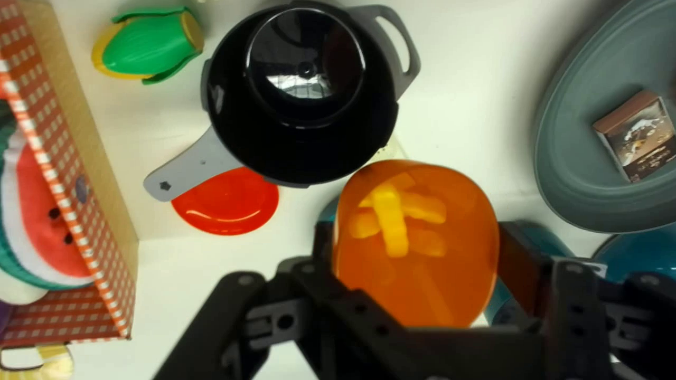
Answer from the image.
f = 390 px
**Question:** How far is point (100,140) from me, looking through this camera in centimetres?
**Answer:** 32.3

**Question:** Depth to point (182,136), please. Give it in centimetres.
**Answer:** 32.7

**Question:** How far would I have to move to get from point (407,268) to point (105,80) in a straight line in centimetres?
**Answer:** 26.8

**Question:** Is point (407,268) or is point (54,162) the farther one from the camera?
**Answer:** point (54,162)

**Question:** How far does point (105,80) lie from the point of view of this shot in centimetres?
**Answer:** 29.7

